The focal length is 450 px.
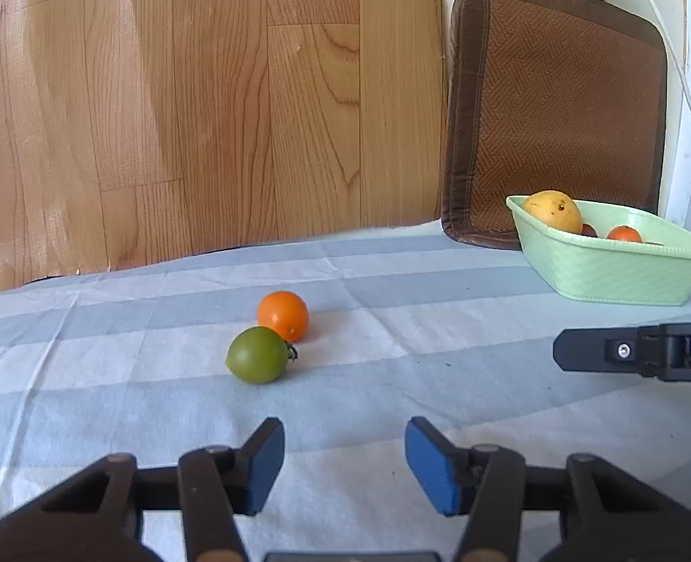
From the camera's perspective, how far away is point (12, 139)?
0.348 meters

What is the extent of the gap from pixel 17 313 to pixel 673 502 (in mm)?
427

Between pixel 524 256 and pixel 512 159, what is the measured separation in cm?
13.4

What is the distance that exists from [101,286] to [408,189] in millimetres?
329

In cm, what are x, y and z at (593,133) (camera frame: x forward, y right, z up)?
(49.3, 31.6, 19.7)

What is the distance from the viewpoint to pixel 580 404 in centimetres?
20.3

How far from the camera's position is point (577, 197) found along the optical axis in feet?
1.719

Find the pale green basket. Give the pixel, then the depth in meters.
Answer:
[616,274], 0.293 meters

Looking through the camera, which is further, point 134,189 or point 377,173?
point 377,173

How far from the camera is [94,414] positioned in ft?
0.646

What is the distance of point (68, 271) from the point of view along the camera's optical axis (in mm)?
398

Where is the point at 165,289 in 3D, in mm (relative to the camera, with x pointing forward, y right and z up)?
(347, -147, -5)

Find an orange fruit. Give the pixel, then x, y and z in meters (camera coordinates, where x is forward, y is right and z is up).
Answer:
(284, 316), at (0.254, -0.035, -0.020)

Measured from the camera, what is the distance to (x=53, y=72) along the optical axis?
0.336 m

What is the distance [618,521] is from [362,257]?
0.359m

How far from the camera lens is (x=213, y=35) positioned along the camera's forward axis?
0.371m

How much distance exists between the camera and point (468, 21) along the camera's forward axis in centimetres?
39.3

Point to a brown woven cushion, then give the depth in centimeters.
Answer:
(556, 103), 46.7 centimeters

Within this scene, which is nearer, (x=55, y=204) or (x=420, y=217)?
(x=55, y=204)

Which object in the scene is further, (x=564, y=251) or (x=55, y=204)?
(x=55, y=204)

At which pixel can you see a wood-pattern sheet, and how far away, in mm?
(160,91), 376 mm

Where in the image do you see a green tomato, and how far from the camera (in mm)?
(257, 355), 215 mm
